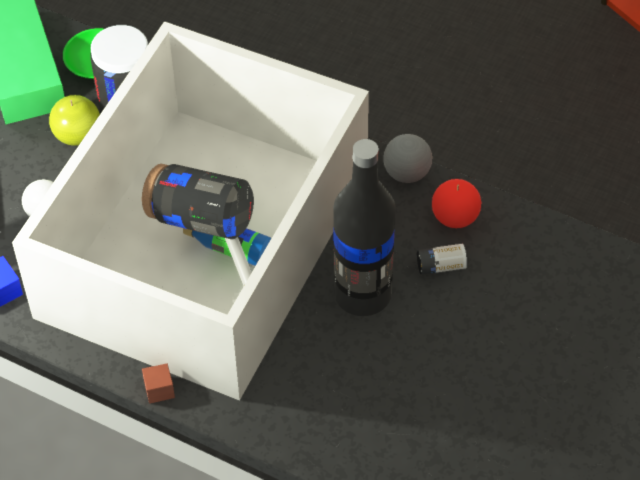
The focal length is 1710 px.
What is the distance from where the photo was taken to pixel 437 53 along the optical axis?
3.298m

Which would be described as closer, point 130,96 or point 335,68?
point 130,96

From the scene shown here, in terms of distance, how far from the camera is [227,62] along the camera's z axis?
2288 mm

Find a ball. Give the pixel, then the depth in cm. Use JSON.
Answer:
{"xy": [407, 158], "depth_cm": 230.3}

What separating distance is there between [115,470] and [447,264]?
0.604 m

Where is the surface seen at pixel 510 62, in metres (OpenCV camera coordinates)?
(0.365, -0.340, 3.282)

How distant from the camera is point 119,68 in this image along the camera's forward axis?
2.306 meters

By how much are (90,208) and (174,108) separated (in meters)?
0.236

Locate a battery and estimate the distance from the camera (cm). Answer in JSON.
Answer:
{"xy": [441, 259], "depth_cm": 224.2}

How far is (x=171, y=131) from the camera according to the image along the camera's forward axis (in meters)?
2.407

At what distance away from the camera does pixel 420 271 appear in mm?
2254

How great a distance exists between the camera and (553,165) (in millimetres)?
3136

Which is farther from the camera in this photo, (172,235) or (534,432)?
(172,235)

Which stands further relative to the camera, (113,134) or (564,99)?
(564,99)

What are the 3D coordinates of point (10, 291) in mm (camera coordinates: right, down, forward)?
(-404, 67, 2232)

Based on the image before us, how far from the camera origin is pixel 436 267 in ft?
7.364

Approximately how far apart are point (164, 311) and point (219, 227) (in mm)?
167

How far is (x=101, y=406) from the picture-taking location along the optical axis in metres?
1.767

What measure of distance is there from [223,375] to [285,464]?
0.440 feet
